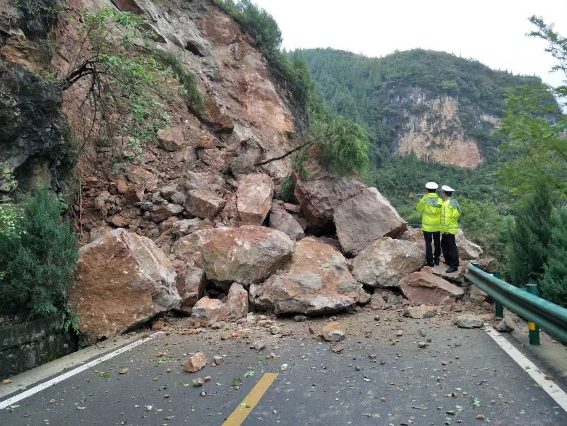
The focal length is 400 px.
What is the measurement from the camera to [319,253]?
23.5 feet

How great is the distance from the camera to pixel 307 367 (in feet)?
13.0

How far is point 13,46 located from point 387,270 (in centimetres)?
751

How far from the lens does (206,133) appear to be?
11.8 m

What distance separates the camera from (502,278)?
243 inches

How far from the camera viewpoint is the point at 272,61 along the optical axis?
2175 cm

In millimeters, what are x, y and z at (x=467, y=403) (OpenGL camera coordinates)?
(1360, -1402, -2967)

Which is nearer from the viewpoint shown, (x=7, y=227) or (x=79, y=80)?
(x=7, y=227)

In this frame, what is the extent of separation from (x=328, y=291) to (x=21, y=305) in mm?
4008

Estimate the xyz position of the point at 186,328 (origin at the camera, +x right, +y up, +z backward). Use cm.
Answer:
(-135, -161, -559)

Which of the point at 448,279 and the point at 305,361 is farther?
the point at 448,279

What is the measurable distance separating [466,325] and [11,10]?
8770 mm

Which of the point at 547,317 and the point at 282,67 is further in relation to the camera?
the point at 282,67

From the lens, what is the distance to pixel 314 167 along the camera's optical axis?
9.50 m

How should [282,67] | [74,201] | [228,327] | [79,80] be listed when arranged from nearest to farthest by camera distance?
[228,327]
[74,201]
[79,80]
[282,67]

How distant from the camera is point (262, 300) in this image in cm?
617

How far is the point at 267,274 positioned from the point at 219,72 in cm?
1356

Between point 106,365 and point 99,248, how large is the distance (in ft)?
6.29

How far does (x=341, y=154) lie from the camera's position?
9.16m

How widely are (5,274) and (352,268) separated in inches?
203

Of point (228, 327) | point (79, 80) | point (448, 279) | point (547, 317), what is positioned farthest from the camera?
point (79, 80)

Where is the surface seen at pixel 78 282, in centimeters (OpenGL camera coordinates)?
(-276, -93, -541)

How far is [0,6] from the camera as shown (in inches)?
267
